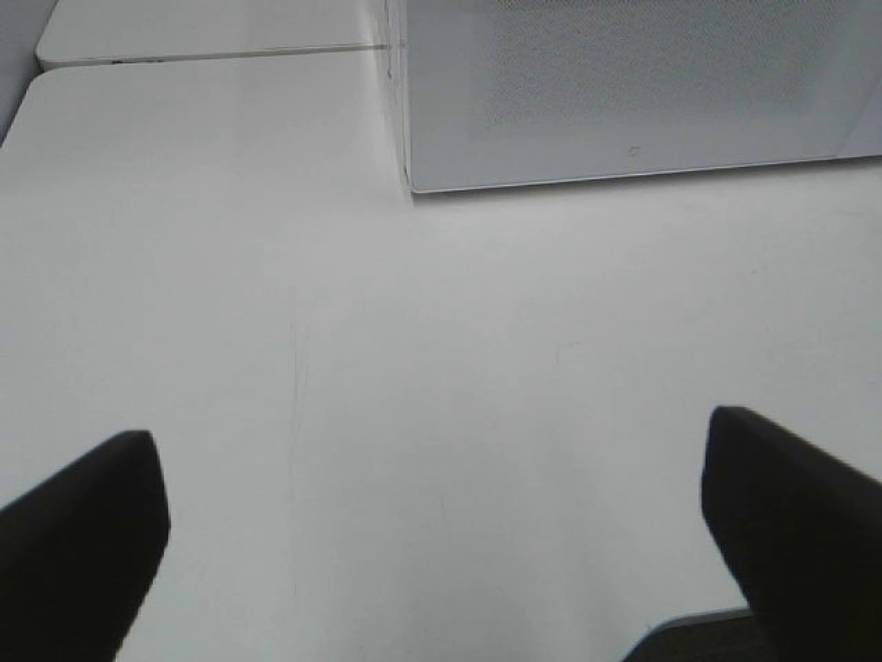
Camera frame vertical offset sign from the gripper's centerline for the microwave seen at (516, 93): up
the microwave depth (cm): 48
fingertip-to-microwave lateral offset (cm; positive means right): 6
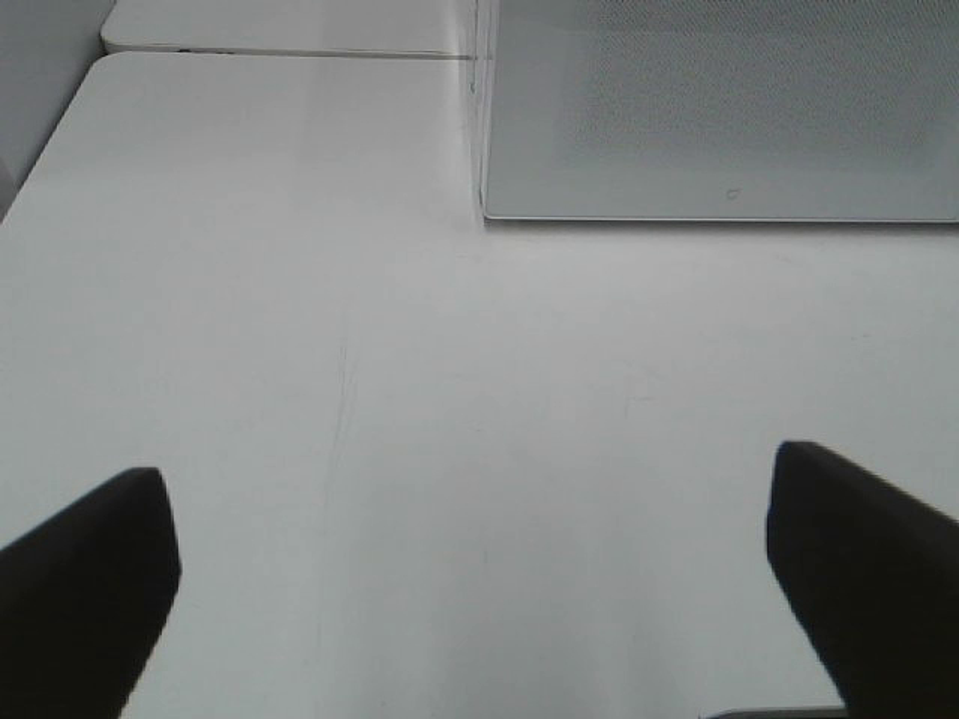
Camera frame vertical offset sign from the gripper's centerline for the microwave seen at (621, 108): up
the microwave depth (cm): 47
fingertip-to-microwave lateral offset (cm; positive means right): 10
